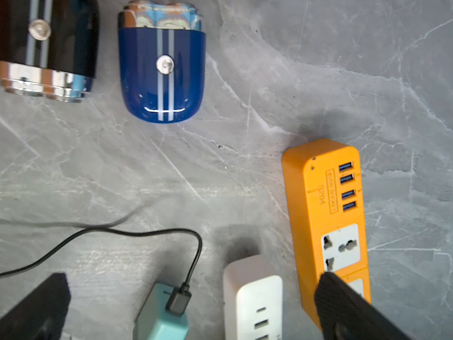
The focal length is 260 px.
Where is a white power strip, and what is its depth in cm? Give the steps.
Position in the image: (252, 284)
Edges: (224, 314), (282, 314)
Apparent span = 282 - 224 = 58 px
Physical span ≈ 4.8 cm
Distance from the camera = focal length · physical span / apparent span = 260 · 4.8 / 58 = 21.5 cm
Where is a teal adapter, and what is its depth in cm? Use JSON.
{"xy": [160, 330], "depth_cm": 17.9}
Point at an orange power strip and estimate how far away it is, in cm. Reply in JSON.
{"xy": [323, 182], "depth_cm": 19.6}
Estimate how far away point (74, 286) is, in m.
0.20
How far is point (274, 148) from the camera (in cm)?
21.7
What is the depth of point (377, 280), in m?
0.27
